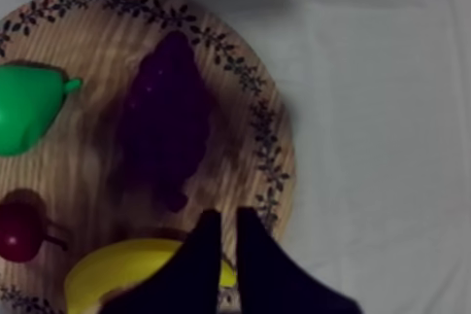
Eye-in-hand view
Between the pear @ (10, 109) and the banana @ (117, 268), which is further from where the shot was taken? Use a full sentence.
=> Depth comparison of the banana @ (117, 268) and the pear @ (10, 109): the farther is the banana.
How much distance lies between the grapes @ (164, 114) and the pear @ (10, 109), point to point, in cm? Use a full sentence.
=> The straight-line distance between the grapes @ (164, 114) and the pear @ (10, 109) is 10.6 centimetres.
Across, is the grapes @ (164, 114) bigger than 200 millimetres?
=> No
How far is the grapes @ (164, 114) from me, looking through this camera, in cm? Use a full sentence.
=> The grapes @ (164, 114) appears at a camera distance of 24.8 centimetres.
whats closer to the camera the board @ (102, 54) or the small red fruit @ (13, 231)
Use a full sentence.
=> In the depth comparison of the board @ (102, 54) and the small red fruit @ (13, 231), the closer one is the small red fruit.
